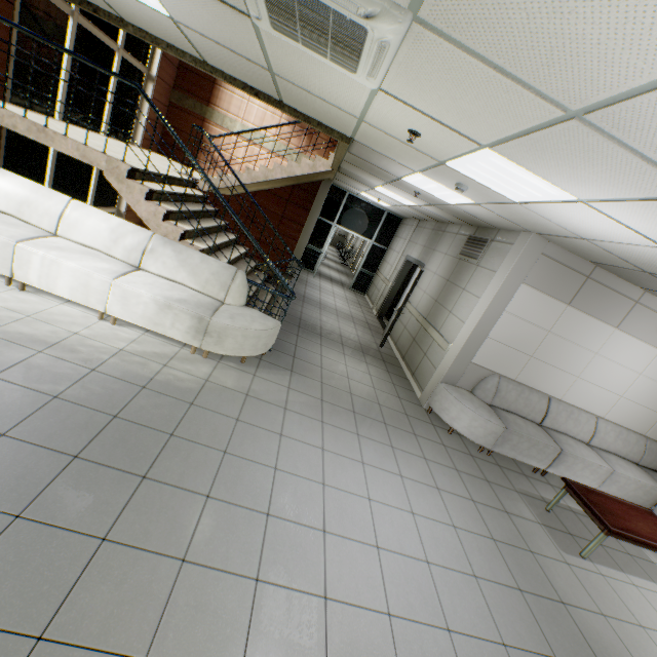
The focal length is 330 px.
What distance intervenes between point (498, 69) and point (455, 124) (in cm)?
87

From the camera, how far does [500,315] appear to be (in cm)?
530

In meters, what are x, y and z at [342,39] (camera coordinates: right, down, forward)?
(0.08, -1.73, 1.96)

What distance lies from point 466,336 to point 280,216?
7.23 m

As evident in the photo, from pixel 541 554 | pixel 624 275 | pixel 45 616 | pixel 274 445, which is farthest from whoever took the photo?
pixel 624 275

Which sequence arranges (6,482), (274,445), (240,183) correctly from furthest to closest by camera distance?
(240,183), (274,445), (6,482)

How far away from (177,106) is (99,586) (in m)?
11.2

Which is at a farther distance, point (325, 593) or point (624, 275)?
point (624, 275)

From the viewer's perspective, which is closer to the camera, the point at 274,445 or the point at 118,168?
the point at 274,445

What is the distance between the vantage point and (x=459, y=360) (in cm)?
556

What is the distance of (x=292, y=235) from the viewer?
1059cm

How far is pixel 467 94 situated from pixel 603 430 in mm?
6527

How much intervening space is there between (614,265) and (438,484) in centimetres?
382

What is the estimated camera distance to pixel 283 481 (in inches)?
119

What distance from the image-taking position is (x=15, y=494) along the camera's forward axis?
2049mm

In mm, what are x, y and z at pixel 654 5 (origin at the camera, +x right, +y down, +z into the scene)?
(1029, -1019, 1037)

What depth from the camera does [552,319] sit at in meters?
5.38

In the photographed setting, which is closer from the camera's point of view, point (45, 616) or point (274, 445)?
point (45, 616)

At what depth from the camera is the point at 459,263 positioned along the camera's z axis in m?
6.76

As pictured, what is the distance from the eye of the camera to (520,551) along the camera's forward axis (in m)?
3.55

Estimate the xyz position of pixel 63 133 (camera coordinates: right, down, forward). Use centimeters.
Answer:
(-364, -267, 451)

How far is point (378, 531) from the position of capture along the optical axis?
299cm

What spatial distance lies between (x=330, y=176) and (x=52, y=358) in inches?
306
